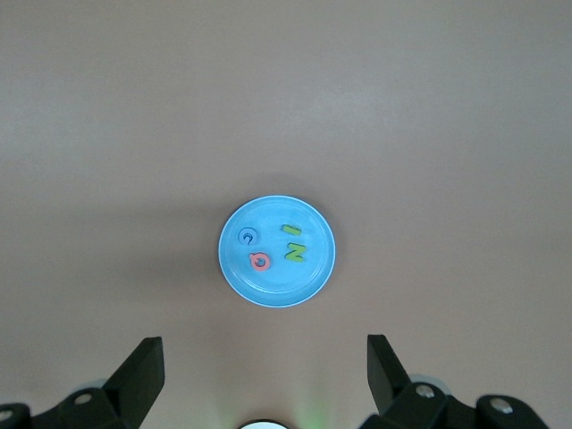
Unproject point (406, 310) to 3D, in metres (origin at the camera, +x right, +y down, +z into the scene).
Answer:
(0.217, 0.174, 0.633)

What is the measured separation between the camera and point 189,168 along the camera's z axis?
1.908 ft

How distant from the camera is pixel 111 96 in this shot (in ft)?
1.833

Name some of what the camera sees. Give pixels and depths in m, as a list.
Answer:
- blue plate (278, 291): 0.616 m

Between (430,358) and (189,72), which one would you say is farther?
(430,358)

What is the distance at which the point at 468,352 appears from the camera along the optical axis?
0.650 metres

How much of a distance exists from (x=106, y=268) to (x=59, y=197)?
0.145 m

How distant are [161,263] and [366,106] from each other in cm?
44.3

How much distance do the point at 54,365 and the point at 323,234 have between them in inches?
22.29

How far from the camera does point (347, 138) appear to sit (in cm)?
57.4

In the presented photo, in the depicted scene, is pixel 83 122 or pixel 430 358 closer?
pixel 83 122

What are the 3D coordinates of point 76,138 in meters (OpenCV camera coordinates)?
(-0.352, -0.130, 0.571)

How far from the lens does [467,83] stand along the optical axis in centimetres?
55.9

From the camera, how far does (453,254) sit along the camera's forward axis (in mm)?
613

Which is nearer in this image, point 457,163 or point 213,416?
point 457,163

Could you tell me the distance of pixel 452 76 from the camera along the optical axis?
1.826ft

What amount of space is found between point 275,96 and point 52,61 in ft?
1.186

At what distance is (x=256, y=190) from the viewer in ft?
1.935
